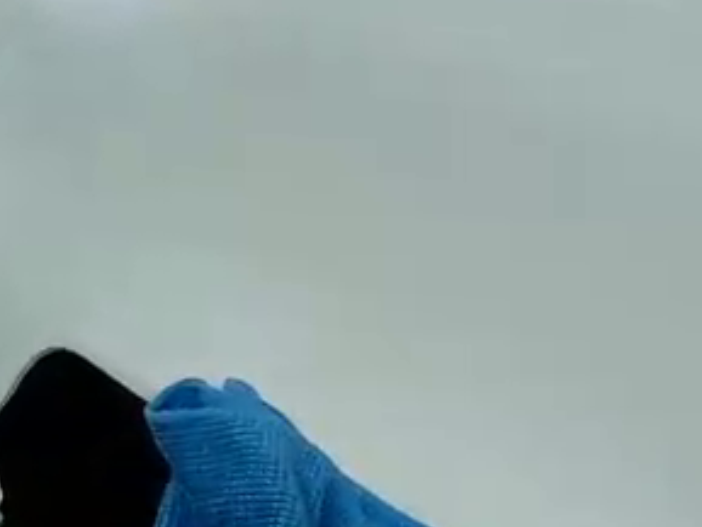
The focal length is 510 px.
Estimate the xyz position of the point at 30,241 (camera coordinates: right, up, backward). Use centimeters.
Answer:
(-13.6, 1.3, -18.9)

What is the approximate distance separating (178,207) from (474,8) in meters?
0.190

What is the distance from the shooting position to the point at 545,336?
0.153 metres

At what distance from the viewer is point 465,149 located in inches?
7.67

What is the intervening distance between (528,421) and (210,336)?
10.3cm

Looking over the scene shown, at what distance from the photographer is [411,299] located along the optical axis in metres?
0.163

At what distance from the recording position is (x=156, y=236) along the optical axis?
183 mm

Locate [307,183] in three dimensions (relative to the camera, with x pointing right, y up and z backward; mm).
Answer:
(-16, 30, -190)

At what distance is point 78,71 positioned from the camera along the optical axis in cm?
25.4

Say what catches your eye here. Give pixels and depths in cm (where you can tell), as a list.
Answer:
- dark mirror [71,462]
- blue cloth [263,486]: 9.6 cm

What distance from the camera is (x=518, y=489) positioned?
0.424 ft

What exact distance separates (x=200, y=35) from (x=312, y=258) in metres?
0.164

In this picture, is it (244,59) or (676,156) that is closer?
(676,156)

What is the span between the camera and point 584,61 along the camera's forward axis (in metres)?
0.224

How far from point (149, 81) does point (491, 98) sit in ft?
0.542

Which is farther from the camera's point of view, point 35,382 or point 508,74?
point 508,74

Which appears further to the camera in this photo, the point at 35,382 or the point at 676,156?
the point at 676,156

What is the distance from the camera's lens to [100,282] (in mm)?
175
